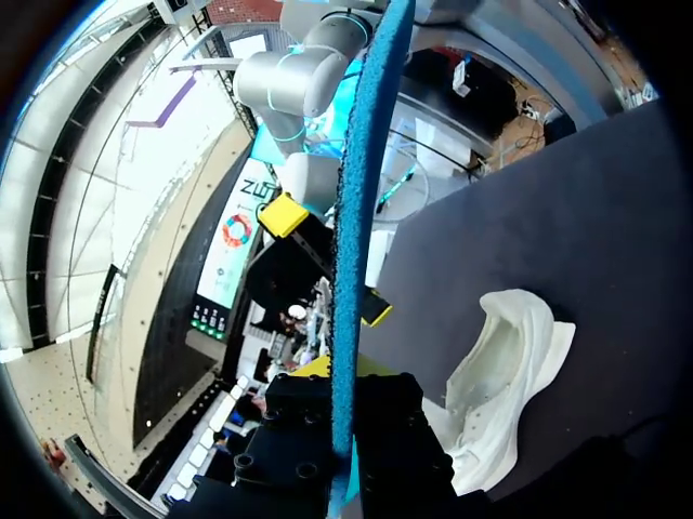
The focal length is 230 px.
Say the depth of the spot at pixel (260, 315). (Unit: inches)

255.4 in

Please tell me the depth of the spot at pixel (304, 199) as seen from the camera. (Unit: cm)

36.7 cm

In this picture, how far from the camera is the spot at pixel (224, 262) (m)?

6.112 m

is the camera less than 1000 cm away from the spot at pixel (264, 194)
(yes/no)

yes

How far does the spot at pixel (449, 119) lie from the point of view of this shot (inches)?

55.1 in

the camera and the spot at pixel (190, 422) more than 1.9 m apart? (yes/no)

yes

